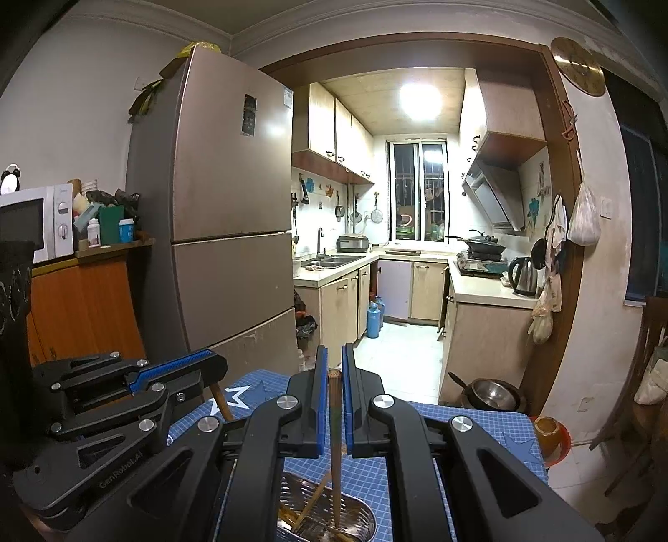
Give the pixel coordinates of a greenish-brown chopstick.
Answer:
[334, 438]

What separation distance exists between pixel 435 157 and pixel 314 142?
197.4 centimetres

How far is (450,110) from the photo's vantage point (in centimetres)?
190.1

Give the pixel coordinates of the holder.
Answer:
(355,521)

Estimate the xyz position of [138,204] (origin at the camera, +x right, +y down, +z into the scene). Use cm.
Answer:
(-76.4, -31.6, 76.9)

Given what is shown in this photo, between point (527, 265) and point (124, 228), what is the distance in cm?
185.6

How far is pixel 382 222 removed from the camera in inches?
125.03

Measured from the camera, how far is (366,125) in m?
2.60

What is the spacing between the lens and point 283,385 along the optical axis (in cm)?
64.8

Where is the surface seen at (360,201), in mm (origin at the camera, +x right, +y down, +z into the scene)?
(357, -1063, 3199)

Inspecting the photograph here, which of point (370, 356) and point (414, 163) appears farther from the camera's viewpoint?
point (414, 163)

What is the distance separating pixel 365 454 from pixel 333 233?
2978mm

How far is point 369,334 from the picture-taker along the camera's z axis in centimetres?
259.4

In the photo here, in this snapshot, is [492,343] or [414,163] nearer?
[492,343]

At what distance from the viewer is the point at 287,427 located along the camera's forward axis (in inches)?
2.82

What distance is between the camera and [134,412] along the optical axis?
0.07 m

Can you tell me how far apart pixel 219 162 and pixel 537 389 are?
173.9cm

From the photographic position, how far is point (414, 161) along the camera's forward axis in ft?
9.64

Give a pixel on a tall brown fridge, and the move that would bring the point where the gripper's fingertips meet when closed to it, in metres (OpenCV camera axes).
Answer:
[225, 217], offset (-0.351, -0.256, 0.645)

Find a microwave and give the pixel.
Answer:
(29, 225)

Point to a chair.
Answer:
[632, 379]

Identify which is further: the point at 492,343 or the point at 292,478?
the point at 492,343
